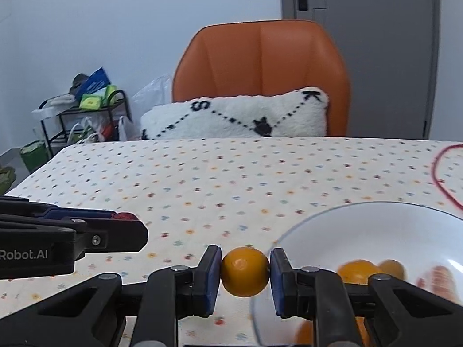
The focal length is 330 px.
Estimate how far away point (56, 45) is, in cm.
189.9
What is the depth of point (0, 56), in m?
1.980
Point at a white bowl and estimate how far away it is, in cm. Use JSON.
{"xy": [460, 237], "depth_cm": 24.0}
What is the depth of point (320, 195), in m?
0.373
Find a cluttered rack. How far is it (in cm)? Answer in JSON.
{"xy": [83, 117], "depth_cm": 190.1}
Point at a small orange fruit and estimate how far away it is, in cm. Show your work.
Pixel: (245, 270)
Edge pixels: (243, 246), (245, 297)
Apparent span = sqrt((245 - 243)**2 + (297 - 246)**2) = 51 px
Actual span ~ 2.0 cm
Depth = focal length * actual span / apparent span = 330 * 2.0 / 51 = 12.9 cm
